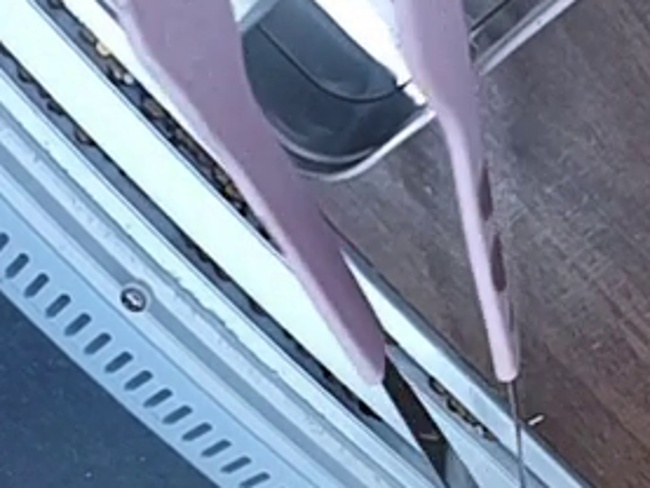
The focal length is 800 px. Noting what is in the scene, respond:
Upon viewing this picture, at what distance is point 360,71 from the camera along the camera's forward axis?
0.750ft

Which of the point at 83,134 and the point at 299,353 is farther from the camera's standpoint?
the point at 299,353

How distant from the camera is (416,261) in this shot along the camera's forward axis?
0.260 meters

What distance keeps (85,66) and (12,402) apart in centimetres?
17.2

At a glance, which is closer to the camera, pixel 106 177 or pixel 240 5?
pixel 240 5

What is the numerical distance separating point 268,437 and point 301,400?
26mm

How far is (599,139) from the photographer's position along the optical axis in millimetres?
224

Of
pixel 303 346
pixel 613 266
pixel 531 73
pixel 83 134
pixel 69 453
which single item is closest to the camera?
pixel 531 73

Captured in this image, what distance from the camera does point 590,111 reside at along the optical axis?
0.722 feet

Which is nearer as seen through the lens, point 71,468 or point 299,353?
point 299,353

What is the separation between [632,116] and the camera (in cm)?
21.8

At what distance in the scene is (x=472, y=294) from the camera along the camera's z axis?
26.2cm

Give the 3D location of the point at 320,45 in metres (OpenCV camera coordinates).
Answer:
(-0.002, -0.057, 0.226)

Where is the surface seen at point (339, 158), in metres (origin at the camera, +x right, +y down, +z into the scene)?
(0.003, -0.020, 0.190)

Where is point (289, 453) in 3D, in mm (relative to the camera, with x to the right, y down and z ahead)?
(-15, 85, 317)

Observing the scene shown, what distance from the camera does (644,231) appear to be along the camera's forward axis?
0.774ft

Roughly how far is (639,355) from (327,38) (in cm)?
15.0

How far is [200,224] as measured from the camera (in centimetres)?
27.0

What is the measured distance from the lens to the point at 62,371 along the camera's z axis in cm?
32.3

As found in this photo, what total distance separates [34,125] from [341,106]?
4.46 inches

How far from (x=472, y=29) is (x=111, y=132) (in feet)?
0.410

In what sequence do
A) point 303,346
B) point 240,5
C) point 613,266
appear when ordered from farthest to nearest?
point 303,346, point 613,266, point 240,5

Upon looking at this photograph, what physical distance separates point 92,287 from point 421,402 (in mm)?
130
